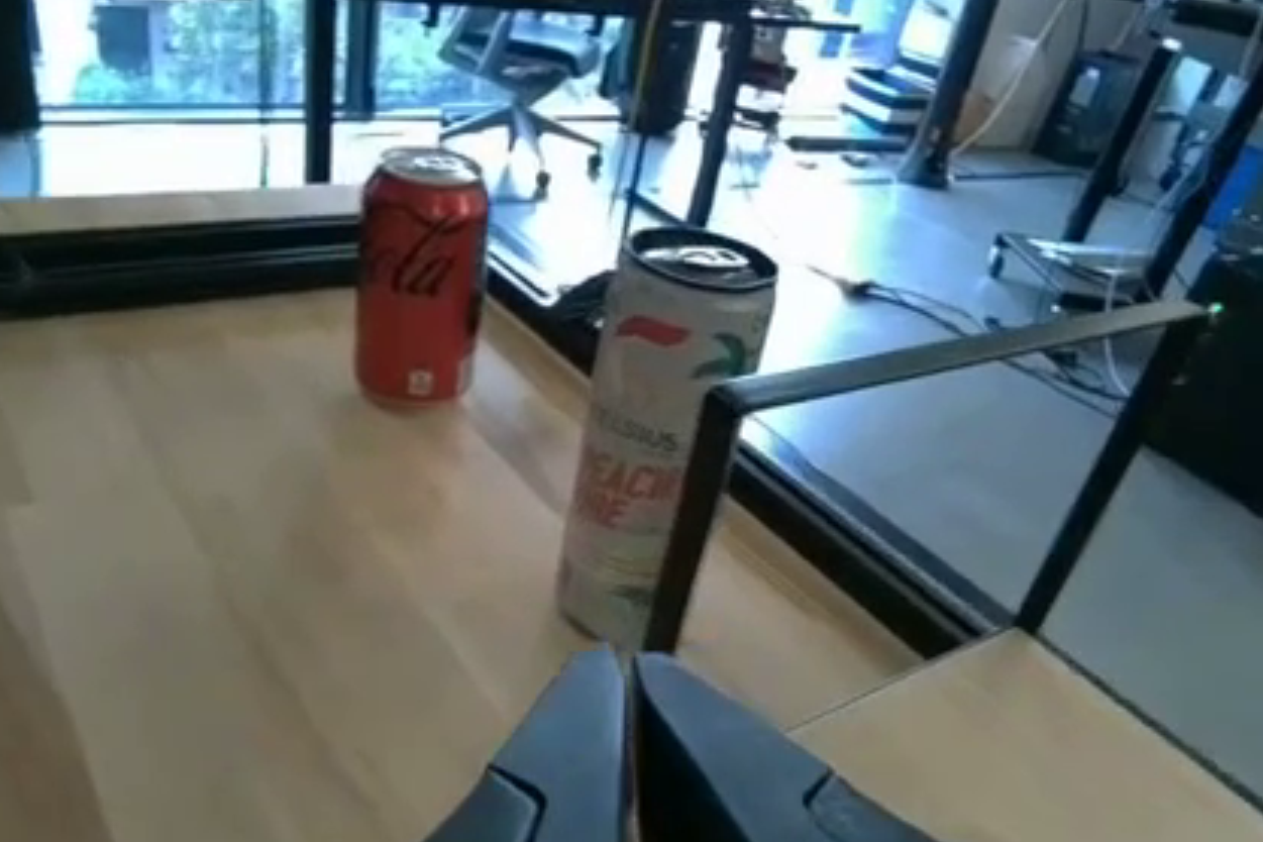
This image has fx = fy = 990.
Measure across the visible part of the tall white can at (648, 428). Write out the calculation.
Actual span ≈ 15.9 cm
Endpoints: (582, 628), (713, 234)
Span in pixels = √((713 − 582)² + (628 − 234)²) = 415 px
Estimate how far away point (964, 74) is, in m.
4.395
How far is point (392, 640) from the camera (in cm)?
38.5
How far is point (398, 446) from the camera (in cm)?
49.6
